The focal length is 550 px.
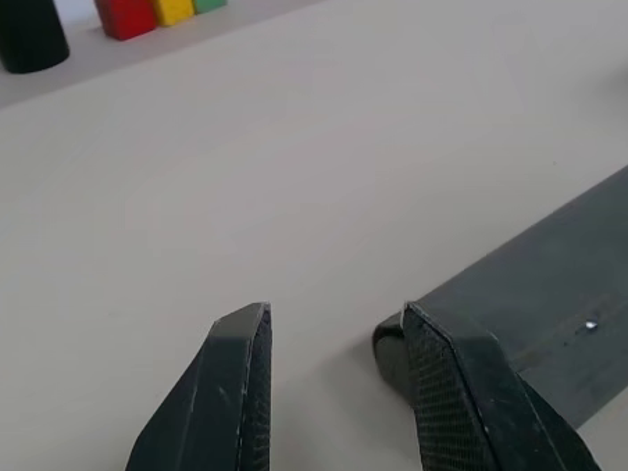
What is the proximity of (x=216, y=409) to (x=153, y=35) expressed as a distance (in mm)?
549

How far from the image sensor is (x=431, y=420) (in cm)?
8.3

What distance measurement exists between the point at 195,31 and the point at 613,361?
49.5cm

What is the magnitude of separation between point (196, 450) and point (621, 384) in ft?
0.45

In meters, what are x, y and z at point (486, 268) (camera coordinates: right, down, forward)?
(0.054, 0.011, 0.176)

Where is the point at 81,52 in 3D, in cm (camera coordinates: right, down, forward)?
(-22.8, -18.0, 53.5)

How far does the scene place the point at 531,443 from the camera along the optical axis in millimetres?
62

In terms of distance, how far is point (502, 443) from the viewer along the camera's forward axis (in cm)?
6.1

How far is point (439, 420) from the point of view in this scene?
78mm

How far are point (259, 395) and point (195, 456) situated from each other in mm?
17

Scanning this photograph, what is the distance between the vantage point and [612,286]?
163 millimetres

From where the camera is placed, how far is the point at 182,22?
22.35 inches

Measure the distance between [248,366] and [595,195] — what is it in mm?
174

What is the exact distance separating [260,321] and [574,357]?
0.10 m

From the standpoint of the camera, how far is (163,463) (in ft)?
0.20

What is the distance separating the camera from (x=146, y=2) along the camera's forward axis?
546 mm

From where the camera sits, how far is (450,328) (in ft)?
0.27

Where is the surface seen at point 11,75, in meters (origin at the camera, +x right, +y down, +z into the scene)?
(-0.282, -0.150, 0.505)
